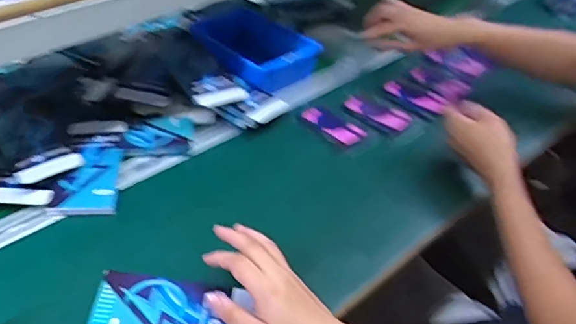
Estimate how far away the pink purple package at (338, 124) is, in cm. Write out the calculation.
Edges: (302, 111), (361, 141)
Actual size ~ 9.5 cm
Apparent size = sqrt((361 - 302)**2 + (141 - 111)**2) = 66 px
Focal length ~ 480 px
Distance = focal length * actual size / apparent size = 480 * 9.5 / 66 = 69.1 cm
